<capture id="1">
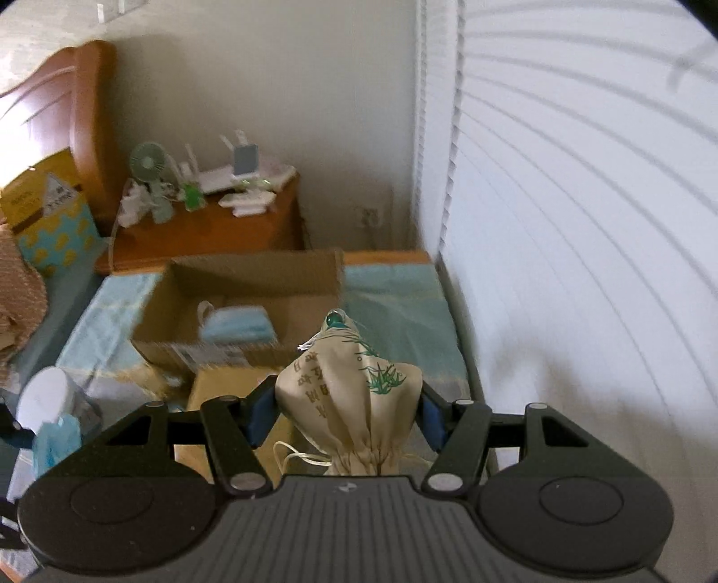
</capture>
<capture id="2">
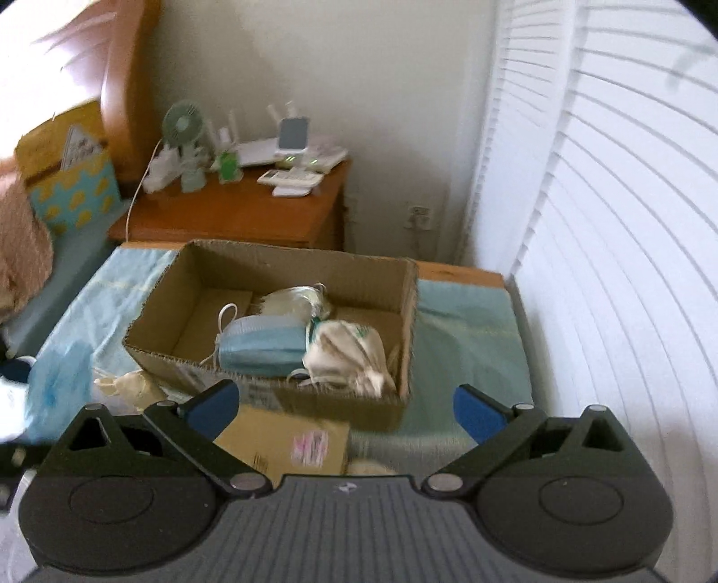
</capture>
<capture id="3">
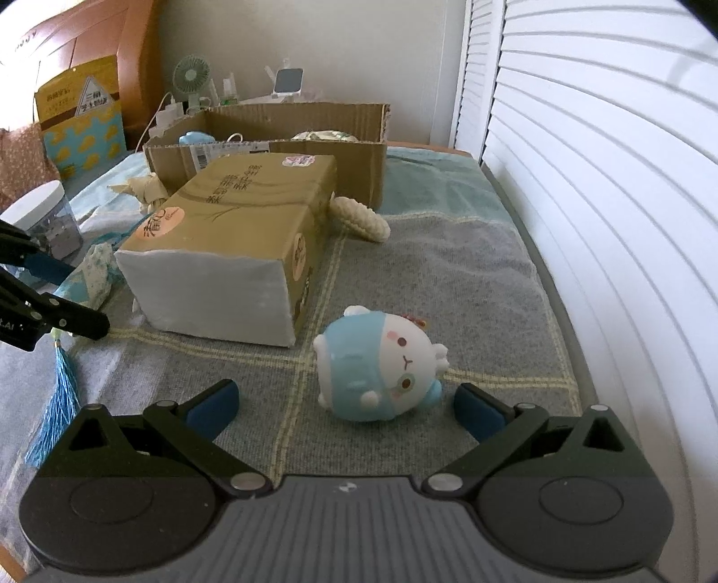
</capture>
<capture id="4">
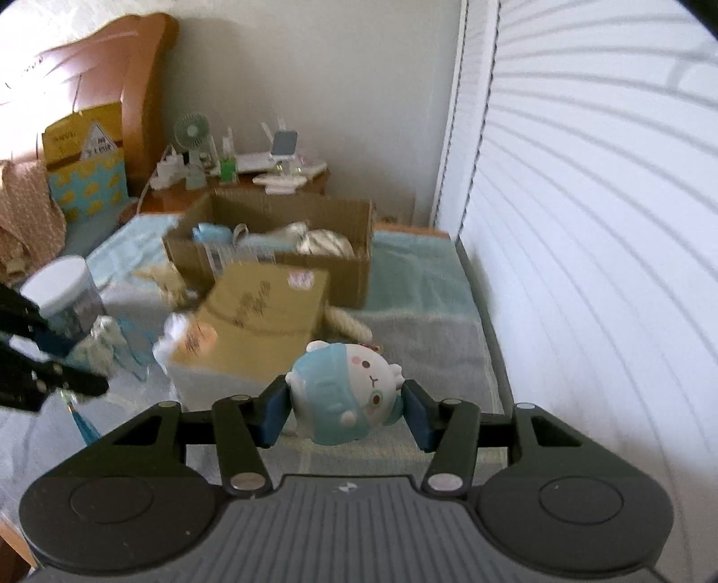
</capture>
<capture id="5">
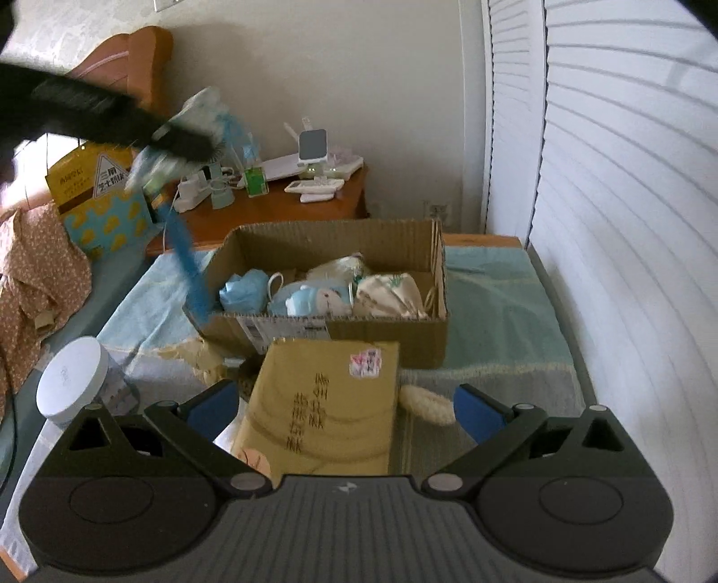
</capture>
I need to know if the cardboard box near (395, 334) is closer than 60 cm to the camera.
yes
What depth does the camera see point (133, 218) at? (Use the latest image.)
76.7 cm
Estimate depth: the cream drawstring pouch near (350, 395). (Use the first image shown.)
11.3 cm
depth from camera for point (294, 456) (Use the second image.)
18.2 cm
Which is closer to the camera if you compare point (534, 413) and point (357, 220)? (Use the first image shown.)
point (534, 413)
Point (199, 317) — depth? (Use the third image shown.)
16.7 cm
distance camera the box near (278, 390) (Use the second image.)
21.7 cm
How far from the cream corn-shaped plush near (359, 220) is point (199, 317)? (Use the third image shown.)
12.3 cm
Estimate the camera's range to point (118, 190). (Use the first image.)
77.6 cm
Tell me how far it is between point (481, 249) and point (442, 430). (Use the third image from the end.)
14.5 cm
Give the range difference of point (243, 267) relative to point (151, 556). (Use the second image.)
29.6 cm
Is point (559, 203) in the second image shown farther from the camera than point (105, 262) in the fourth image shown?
no
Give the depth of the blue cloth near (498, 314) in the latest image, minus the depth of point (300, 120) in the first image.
-51.7 cm
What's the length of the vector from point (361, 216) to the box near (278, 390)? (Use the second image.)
82.8 cm
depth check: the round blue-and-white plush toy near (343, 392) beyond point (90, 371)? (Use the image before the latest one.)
no
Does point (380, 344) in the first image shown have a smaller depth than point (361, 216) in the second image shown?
yes
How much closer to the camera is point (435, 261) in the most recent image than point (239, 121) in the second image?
46.6 cm
